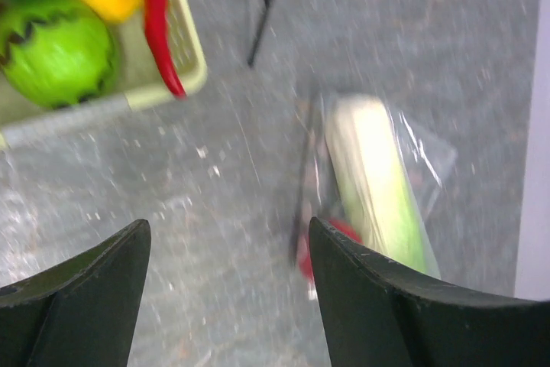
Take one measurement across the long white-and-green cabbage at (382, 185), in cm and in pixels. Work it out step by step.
True size ≈ 7.1 cm
Opposite edges: (342, 198), (407, 178)
Apparent size = √((407 − 342)² + (198 − 178)²) = 68 px
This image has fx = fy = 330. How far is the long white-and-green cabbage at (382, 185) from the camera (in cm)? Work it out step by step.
Depth = focal length × true size ÷ apparent size = 330 × 7.1 ÷ 68 = 34.5 cm
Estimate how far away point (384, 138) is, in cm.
34.7
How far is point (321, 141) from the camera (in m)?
0.400
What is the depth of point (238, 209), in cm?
36.3
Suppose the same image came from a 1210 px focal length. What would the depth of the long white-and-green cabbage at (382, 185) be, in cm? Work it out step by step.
Depth = focal length × true size ÷ apparent size = 1210 × 7.1 ÷ 68 = 126.3 cm
